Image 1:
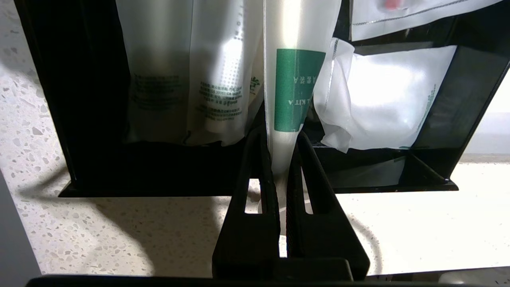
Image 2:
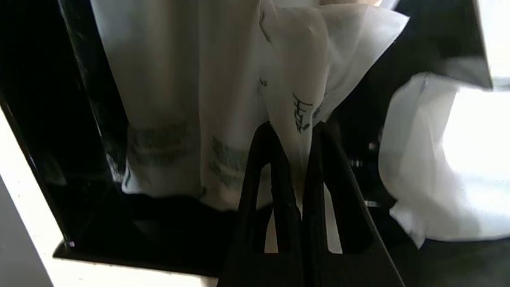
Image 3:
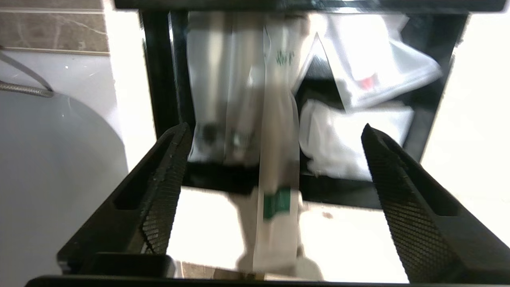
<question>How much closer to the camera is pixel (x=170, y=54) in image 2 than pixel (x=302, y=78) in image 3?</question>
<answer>7.9 cm</answer>
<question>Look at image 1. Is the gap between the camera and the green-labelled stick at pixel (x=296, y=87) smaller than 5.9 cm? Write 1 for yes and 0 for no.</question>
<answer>0</answer>
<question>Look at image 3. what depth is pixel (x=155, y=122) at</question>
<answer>Approx. 20.8 cm</answer>
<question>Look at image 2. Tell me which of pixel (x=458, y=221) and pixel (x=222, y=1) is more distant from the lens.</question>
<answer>Pixel (x=458, y=221)</answer>
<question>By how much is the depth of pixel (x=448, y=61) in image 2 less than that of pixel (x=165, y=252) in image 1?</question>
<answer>8.3 cm</answer>
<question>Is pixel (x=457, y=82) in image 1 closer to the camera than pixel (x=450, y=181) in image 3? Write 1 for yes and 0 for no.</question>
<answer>1</answer>
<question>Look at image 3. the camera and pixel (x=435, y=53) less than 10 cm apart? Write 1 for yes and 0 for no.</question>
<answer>0</answer>
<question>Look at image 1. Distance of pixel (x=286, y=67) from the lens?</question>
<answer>Approx. 8.9 cm</answer>
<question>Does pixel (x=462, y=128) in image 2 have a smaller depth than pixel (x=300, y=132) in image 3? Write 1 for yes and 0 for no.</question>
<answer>1</answer>
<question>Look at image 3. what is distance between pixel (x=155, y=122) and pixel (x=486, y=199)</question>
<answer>Approx. 30.9 cm</answer>
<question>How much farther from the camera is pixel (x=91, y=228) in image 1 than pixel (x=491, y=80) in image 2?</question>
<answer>6.4 cm</answer>
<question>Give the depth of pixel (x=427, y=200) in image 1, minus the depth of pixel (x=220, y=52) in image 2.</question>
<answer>10.5 cm</answer>
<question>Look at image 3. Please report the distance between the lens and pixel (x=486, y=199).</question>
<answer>Approx. 24.3 cm</answer>
